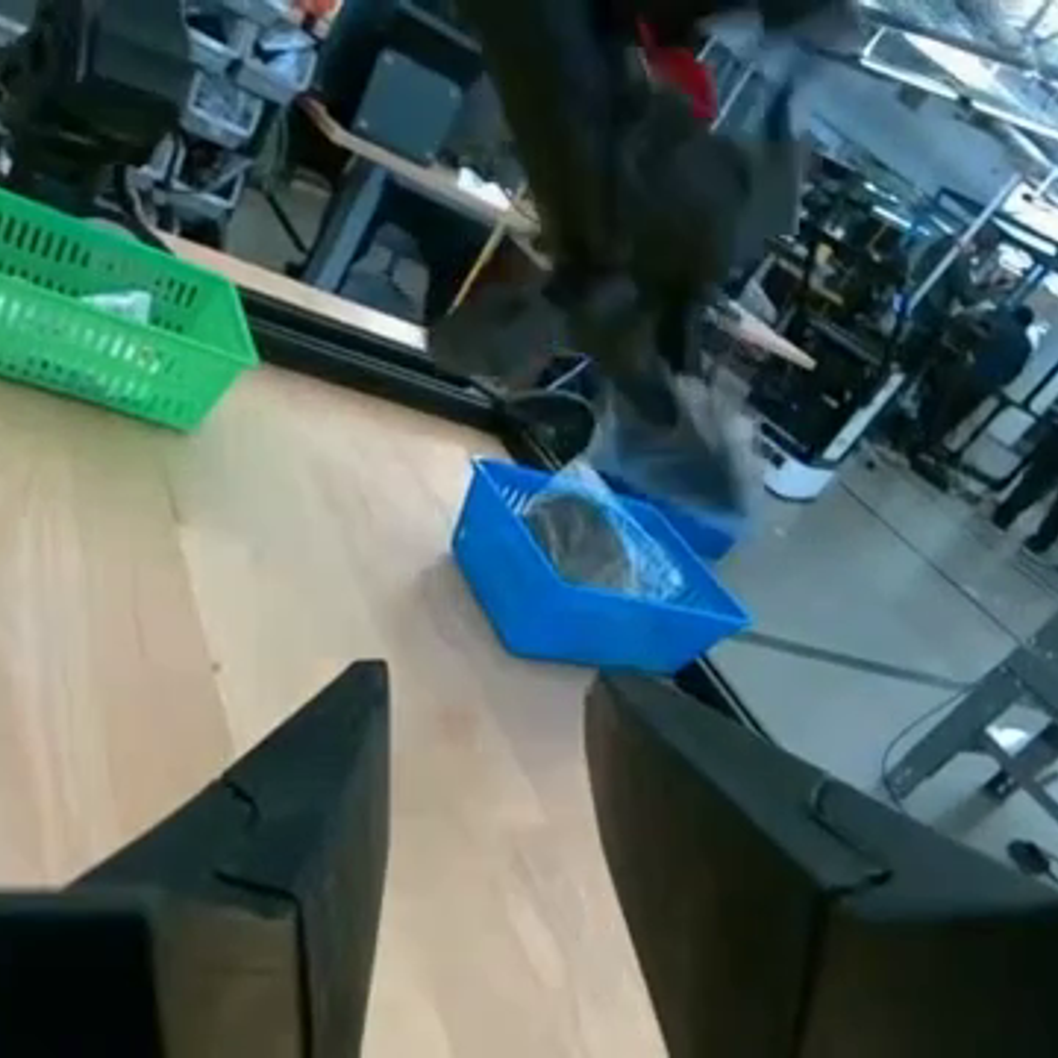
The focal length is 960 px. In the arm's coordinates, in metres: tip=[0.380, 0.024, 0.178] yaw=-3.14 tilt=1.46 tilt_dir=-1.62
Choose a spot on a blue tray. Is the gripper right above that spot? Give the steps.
Blue tray: at (559, 621)
Where the gripper would land: below the picture
Error right in the picture ≈ 0.143 m
Error up in the picture ≈ 0.311 m
Picture right, in the arm's axes = (cos(yaw), sin(yaw)) = (cos(-3.14), sin(-3.14)) = (-1.000, -0.002)
Picture up, in the arm's axes = (-sin(yaw), cos(yaw)) = (0.002, -1.000)
Move = error right * picture right + error up * picture up = 0.143 * (-1.000, -0.002) + 0.311 * (0.002, -1.000) = (-0.142, -0.311) m
Target = tip + move = (0.380, 0.024) + (-0.142, -0.311) = (0.238, -0.287) m
Length of the move = sqrt((-0.142)^2 + (-0.311)^2) = 0.342 m
Lined up (within 0.02 m)? 0.342 >= 0.02, so no
